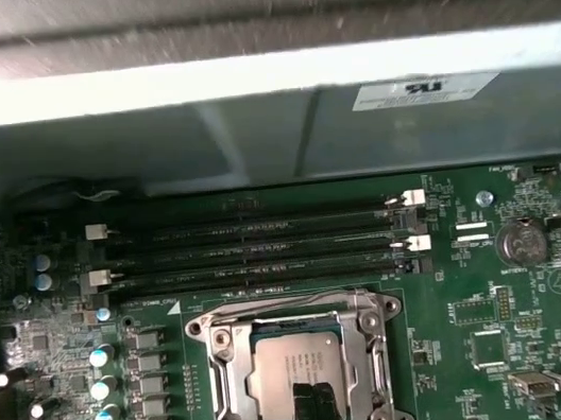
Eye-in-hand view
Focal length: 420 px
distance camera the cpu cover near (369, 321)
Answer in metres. 0.192
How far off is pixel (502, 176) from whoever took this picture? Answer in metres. 0.206
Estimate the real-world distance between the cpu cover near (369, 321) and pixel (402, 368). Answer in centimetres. 3.0
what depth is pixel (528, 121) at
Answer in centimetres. 13.8
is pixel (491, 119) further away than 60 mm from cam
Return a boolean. True
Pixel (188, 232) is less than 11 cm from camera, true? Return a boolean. False
